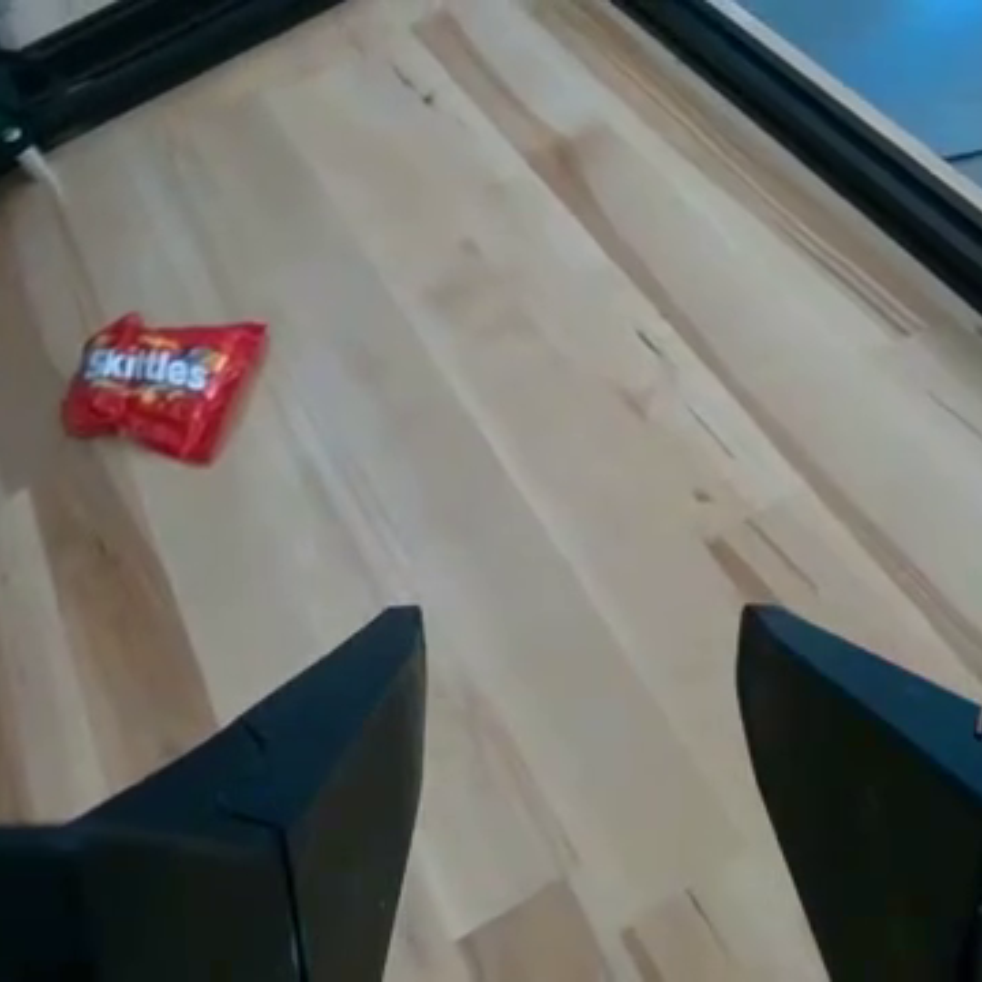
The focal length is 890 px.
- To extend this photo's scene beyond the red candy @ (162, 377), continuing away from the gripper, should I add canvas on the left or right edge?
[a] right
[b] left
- [b]
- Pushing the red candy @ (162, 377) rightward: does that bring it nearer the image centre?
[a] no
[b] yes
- [b]
